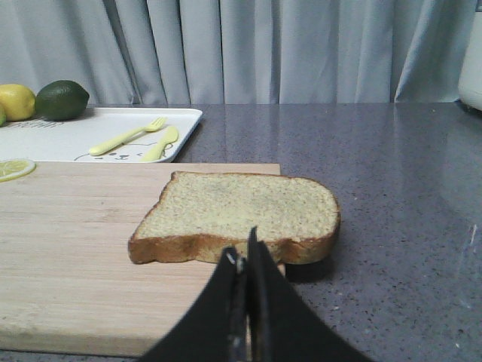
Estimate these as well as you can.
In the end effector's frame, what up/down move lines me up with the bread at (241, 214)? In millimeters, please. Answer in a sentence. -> The gripper's vertical error to the bread at (241, 214), expressed in its own frame, is 53 millimeters down.
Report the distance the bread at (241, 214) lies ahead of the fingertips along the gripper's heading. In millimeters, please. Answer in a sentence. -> Ignoring sideways offset, the bread at (241, 214) is ahead of the fingertips along the approach axis by 144 millimeters.
